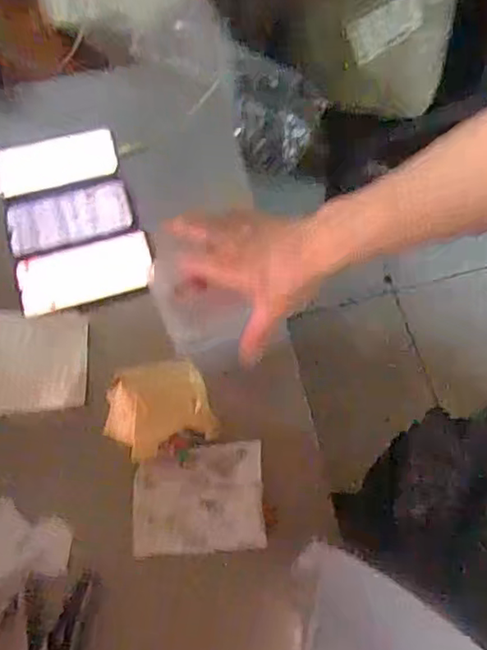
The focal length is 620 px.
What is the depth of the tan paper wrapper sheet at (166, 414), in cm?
65.4
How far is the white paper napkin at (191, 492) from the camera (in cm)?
64.1
